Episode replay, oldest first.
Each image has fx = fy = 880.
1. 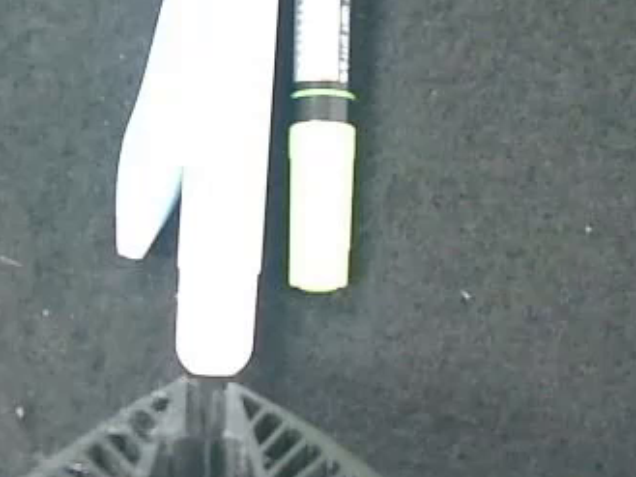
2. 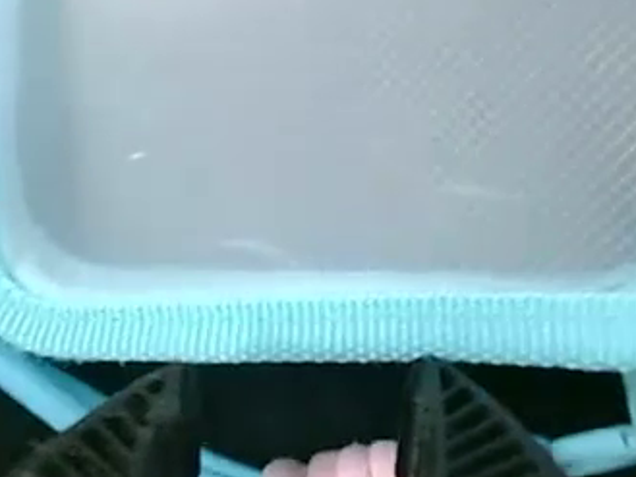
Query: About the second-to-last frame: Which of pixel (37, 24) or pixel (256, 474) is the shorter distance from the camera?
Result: pixel (256, 474)
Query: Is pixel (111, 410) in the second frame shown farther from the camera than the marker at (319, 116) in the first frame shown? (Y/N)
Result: N.
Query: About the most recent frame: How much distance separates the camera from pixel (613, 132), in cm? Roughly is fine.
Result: 14
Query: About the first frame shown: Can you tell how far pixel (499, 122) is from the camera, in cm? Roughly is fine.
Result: 15
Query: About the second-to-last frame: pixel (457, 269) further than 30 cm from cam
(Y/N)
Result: N.
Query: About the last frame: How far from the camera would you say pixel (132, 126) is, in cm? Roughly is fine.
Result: 16
